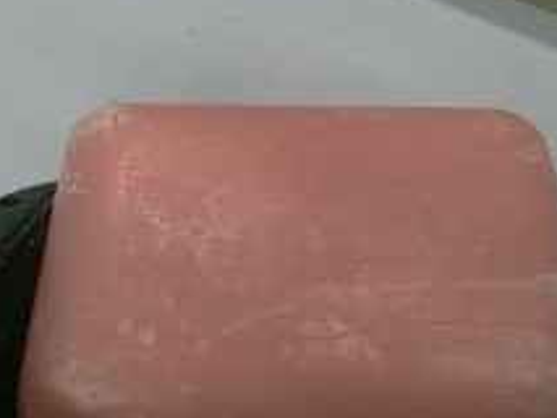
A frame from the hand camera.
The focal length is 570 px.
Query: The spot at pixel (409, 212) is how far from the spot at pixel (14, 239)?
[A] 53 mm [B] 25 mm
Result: A
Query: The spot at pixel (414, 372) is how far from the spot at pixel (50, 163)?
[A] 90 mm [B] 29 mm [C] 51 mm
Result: A
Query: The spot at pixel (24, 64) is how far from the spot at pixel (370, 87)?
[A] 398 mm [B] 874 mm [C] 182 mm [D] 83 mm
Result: D
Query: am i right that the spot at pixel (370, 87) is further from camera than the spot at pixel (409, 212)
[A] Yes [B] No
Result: A
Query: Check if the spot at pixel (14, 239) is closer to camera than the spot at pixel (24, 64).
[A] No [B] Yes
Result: B
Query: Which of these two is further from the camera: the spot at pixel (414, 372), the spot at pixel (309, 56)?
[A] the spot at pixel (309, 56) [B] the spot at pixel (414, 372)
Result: A
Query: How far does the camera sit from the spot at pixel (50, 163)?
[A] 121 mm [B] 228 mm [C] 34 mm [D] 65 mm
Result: A
